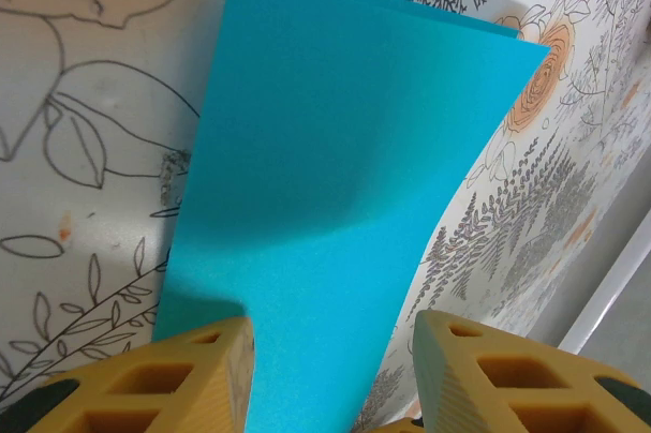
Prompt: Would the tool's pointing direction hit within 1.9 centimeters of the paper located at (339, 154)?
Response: no

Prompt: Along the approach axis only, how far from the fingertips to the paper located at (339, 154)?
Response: about 0.8 centimeters

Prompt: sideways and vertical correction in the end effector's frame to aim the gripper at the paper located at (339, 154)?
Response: right 0.1 centimeters, then up 3.9 centimeters

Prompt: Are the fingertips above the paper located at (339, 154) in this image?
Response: no

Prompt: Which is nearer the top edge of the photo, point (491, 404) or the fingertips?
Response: the fingertips

